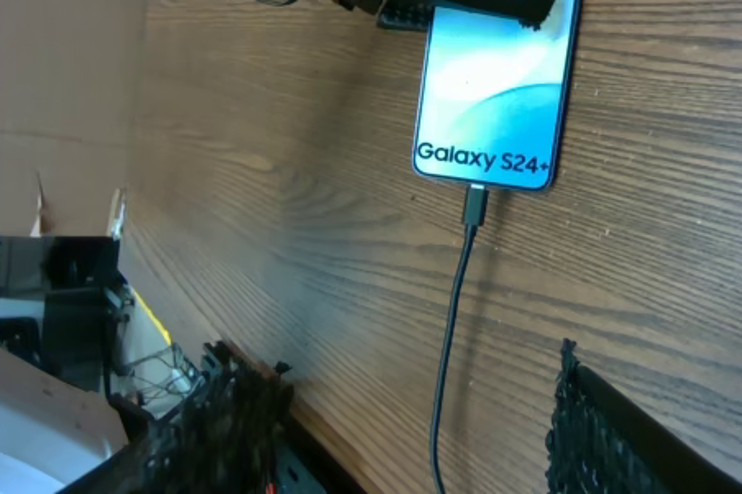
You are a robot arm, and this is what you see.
<question>Give the straight-line distance between the phone and the tool tip. In cm, please. Roughly is fine.</question>
<answer>23 cm</answer>
